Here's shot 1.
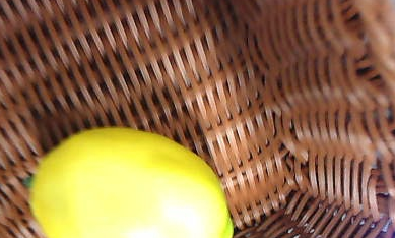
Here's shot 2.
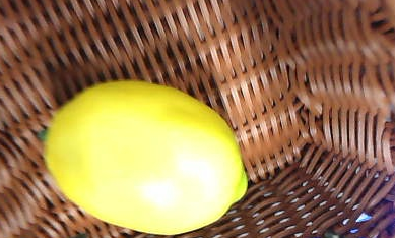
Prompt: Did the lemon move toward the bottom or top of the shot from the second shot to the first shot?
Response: Bottom

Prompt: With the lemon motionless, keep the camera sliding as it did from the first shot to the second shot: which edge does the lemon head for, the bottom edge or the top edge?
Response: The top edge

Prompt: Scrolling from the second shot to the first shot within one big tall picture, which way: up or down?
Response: Up

